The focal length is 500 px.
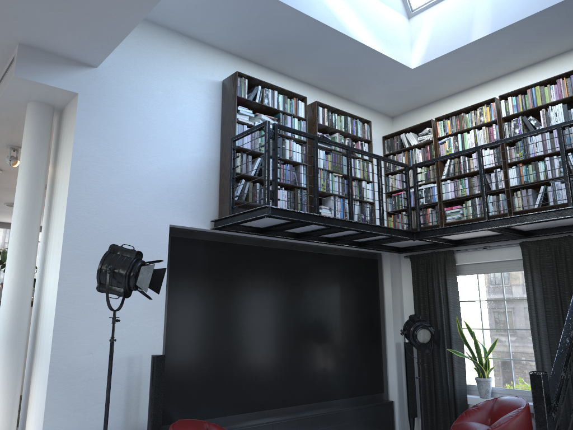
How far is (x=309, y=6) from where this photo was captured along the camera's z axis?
5101mm

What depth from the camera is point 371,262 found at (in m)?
6.88

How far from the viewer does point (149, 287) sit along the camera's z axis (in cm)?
392

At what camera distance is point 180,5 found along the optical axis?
4.89 m

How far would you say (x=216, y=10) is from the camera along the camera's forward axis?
4984 mm

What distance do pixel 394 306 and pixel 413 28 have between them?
3.68m

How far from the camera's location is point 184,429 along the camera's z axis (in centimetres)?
395

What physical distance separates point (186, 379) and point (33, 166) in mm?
2460

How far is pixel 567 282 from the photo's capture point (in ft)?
17.3

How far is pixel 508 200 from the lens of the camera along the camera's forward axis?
5.77 m

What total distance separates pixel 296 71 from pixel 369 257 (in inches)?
106

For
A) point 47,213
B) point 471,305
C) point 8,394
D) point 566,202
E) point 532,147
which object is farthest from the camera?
point 471,305

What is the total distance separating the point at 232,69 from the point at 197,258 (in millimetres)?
2225

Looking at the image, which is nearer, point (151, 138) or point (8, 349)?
point (8, 349)

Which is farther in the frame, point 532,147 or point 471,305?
point 471,305

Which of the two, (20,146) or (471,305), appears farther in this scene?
(471,305)

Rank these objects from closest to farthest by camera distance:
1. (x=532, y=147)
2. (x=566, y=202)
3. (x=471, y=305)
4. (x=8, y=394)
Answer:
1. (x=8, y=394)
2. (x=566, y=202)
3. (x=532, y=147)
4. (x=471, y=305)

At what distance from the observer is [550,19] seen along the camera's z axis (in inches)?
203

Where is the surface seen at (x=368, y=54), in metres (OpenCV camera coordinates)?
(0.96, -1.65, 5.80)

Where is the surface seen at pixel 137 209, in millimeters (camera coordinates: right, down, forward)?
(-1403, 132, 4683)

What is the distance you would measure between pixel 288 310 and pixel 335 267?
96 centimetres

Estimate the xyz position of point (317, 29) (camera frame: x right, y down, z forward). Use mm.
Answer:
(332, -1773, 5307)

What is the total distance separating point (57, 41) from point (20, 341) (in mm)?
2579
